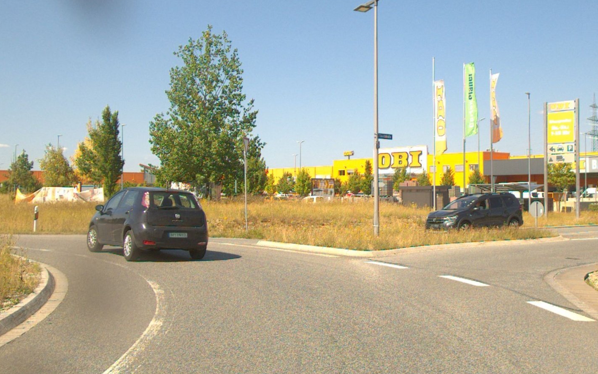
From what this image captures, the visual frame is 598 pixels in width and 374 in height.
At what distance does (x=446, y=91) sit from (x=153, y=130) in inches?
717

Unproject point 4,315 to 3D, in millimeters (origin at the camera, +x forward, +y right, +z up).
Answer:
(7446, -3105, -1294)

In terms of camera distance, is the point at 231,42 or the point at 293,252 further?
the point at 231,42

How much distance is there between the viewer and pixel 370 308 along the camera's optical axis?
857cm

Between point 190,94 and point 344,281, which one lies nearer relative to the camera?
point 344,281

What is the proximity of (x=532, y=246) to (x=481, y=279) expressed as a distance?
33.3ft

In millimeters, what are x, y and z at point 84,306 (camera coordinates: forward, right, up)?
(8589, -2626, -1398)

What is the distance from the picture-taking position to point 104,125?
53.3 m

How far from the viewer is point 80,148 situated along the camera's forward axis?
64235 millimetres

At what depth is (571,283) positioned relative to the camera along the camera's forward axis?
35.7ft

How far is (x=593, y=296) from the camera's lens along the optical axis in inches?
375

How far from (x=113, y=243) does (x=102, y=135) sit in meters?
40.7

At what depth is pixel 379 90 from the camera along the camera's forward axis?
797 inches

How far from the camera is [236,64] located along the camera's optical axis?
142 feet

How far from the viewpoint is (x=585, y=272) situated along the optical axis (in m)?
12.8

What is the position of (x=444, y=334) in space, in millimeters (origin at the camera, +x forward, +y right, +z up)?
(7077, 1525, -1471)

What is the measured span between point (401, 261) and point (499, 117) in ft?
105

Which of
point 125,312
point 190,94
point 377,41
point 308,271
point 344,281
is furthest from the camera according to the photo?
point 190,94

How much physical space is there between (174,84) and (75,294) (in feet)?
110

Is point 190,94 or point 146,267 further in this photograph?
point 190,94

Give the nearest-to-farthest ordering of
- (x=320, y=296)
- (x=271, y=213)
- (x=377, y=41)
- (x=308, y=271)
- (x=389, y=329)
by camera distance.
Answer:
(x=389, y=329)
(x=320, y=296)
(x=308, y=271)
(x=377, y=41)
(x=271, y=213)

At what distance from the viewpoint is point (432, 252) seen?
1742 centimetres

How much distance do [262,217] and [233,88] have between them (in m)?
13.7
